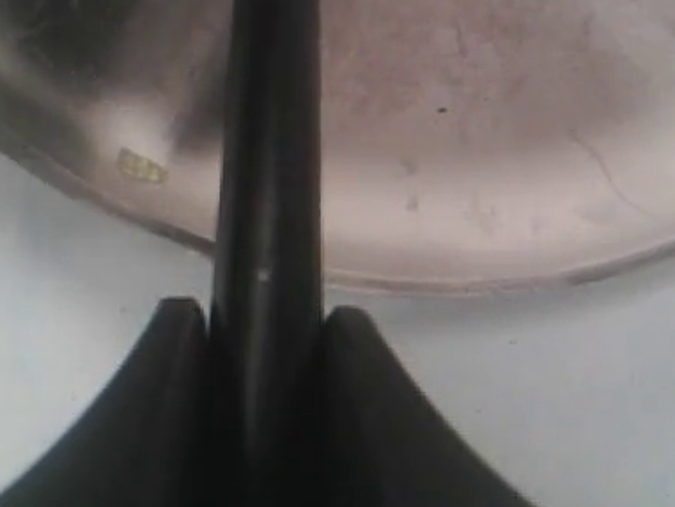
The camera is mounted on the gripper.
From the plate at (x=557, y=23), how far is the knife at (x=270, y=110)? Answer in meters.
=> approximately 0.080 meters
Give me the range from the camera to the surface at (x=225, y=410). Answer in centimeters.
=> approximately 10.9 centimeters
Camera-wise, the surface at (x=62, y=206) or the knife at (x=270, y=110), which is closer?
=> the knife at (x=270, y=110)
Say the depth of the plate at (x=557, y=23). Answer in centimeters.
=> approximately 17.5 centimeters
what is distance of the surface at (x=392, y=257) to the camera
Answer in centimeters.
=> approximately 16.7 centimeters
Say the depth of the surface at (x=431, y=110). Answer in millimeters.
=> approximately 171 millimeters
